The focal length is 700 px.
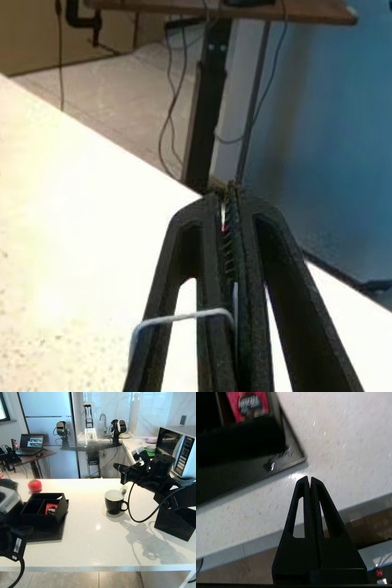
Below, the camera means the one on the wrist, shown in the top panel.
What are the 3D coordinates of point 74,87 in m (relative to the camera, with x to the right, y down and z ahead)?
(-0.509, -0.450, 2.926)

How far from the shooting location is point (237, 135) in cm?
197.6

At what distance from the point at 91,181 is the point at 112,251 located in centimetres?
10.6

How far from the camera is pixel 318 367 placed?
9.8cm

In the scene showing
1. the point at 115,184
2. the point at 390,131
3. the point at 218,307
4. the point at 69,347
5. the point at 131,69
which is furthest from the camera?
the point at 131,69

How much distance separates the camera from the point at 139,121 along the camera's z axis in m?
2.678

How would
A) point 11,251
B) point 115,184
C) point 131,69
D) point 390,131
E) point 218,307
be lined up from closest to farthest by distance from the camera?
point 218,307
point 11,251
point 115,184
point 390,131
point 131,69

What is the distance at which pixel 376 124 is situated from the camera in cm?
166.3

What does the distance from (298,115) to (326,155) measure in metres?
0.127

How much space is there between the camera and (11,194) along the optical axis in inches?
22.65

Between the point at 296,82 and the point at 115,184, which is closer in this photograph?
the point at 115,184

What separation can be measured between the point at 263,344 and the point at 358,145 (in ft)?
5.455

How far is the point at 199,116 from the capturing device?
1.616m

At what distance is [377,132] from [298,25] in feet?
1.072

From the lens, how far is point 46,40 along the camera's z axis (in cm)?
303.0

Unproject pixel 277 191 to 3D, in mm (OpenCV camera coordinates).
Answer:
(220, -12, 1937)

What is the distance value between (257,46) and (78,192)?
134.4 centimetres

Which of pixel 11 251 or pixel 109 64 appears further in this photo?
pixel 109 64

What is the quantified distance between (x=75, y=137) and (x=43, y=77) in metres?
2.442

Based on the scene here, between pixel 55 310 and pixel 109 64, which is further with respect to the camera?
pixel 109 64

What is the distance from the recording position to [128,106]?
2.786 meters

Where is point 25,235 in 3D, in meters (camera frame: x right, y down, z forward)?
(-0.131, 0.030, 0.531)

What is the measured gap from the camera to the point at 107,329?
0.448 metres
